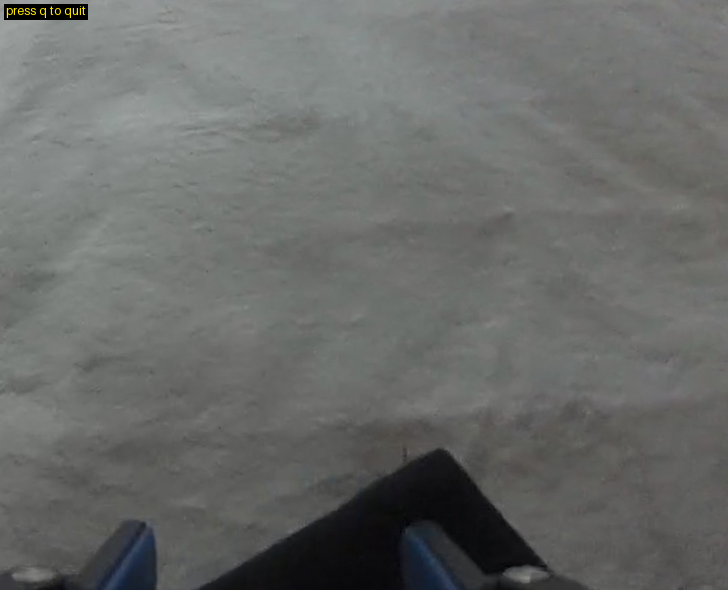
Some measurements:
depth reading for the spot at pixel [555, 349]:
20.4 centimetres.
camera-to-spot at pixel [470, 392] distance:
19.8 centimetres.
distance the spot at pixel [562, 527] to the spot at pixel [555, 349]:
4.8 centimetres.
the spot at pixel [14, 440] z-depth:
19.7 centimetres.
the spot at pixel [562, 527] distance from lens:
17.5 centimetres.
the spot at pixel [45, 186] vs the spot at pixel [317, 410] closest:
The spot at pixel [317, 410].
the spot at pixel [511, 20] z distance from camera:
29.5 centimetres.
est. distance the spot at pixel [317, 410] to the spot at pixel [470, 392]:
3.8 centimetres.
